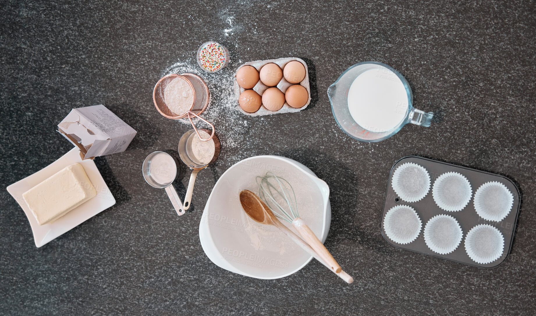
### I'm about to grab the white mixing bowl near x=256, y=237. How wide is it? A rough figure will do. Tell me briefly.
246 millimeters

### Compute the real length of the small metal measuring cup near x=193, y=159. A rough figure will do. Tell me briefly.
Best guess, 167 millimeters.

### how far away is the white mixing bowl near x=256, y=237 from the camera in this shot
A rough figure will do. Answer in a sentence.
It's roughly 681 millimeters from the lens.

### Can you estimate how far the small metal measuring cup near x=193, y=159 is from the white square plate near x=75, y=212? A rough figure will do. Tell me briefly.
About 267 millimeters.

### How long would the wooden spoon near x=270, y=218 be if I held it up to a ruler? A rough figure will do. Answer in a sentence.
It's about 257 millimeters long.

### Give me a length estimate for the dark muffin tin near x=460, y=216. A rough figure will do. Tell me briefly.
Approximately 265 millimeters.

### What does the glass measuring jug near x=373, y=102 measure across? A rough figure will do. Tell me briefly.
Looks like 146 millimeters.

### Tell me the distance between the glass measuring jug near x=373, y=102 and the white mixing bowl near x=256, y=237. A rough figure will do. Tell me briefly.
~330 millimeters

